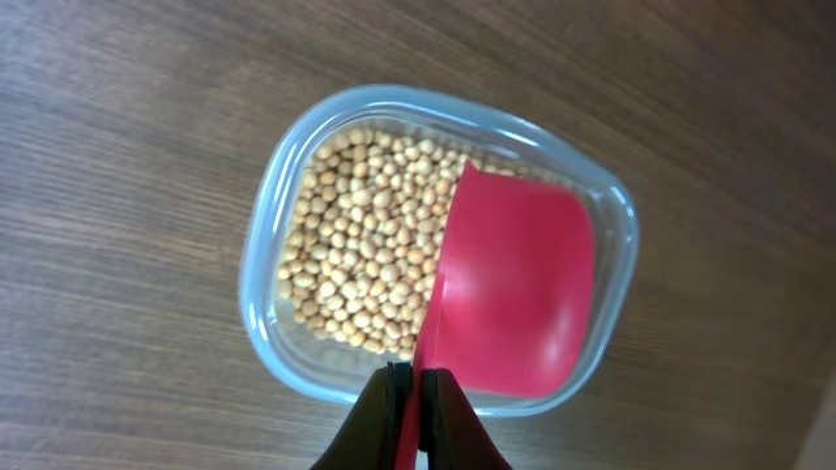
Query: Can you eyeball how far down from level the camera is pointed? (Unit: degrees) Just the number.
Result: 66
